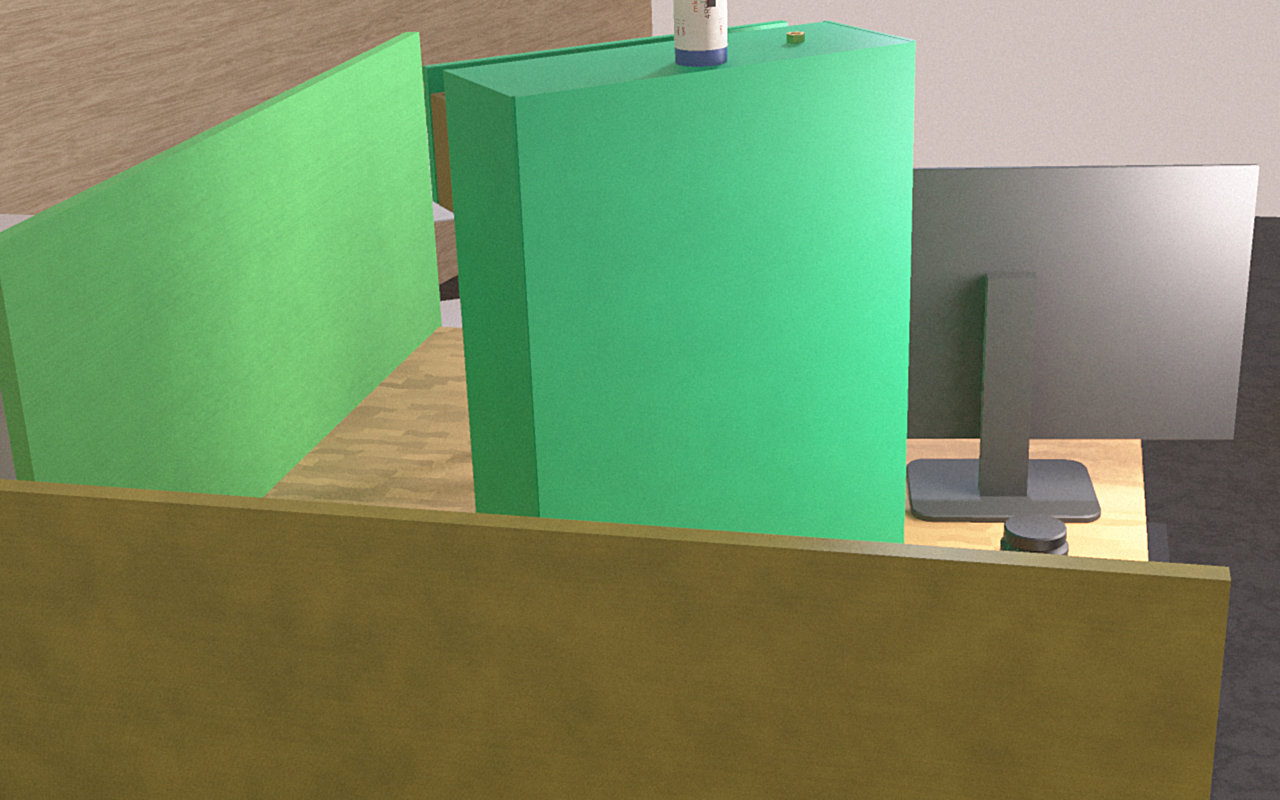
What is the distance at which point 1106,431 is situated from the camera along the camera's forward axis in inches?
82.54

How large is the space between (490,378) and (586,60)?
31.6 centimetres

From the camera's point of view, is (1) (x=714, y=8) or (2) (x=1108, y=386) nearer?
(1) (x=714, y=8)

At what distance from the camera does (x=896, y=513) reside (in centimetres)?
189.5

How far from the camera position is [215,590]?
4.453 feet

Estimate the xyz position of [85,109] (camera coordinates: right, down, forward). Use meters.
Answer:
(-1.286, -0.674, 4.129)

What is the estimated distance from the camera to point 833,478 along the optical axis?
183.8 centimetres

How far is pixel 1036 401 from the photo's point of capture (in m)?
2.091

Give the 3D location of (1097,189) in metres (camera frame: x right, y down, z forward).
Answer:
(0.512, -0.236, 1.993)

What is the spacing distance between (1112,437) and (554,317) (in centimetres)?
80.4

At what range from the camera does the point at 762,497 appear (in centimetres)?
180.1

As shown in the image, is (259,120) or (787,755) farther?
(259,120)

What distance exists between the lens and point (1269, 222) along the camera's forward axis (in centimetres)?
592.6

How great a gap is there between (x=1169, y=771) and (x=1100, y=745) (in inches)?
1.95

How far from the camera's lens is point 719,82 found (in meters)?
1.628

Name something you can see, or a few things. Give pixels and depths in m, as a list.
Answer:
- monitor (1069, 323): 2.053 m

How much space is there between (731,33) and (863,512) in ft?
1.687

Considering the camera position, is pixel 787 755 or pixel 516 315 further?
pixel 516 315
